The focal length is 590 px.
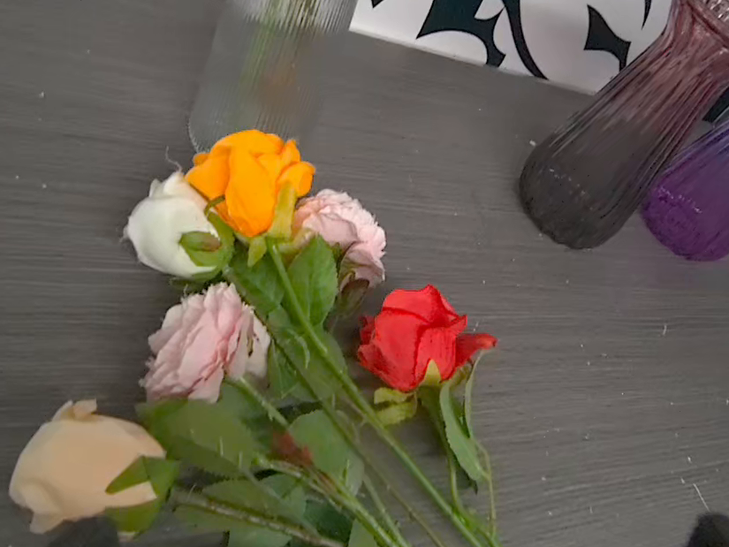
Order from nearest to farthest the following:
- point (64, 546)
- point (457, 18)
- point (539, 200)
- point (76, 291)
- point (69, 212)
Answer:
point (64, 546), point (76, 291), point (69, 212), point (539, 200), point (457, 18)

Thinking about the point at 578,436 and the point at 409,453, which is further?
the point at 578,436

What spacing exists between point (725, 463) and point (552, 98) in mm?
397

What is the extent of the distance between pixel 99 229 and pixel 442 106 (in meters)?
0.344

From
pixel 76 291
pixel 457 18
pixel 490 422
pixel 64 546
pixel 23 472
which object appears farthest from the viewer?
pixel 457 18

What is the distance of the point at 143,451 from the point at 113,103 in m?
0.251

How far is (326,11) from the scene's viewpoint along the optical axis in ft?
1.134

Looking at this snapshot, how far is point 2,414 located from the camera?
0.971 ft

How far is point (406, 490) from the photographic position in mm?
352

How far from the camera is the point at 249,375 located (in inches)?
12.71

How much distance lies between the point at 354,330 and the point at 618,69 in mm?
562

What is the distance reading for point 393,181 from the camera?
48.9cm

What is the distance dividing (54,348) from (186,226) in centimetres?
8.7

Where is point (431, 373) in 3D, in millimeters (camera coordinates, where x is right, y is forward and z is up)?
(40, 346, -52)

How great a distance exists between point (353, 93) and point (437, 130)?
86 millimetres

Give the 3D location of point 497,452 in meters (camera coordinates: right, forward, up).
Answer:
(0.088, 0.389, -0.105)

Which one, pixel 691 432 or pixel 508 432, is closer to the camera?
pixel 508 432

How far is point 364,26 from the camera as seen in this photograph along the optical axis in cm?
62.6

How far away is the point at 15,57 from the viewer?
40.7 centimetres

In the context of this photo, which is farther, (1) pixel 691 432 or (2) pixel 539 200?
(2) pixel 539 200

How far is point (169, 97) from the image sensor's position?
1.452 feet

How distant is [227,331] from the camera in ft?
0.993

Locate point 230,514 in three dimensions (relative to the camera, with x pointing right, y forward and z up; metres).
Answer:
(-0.060, 0.287, -0.102)
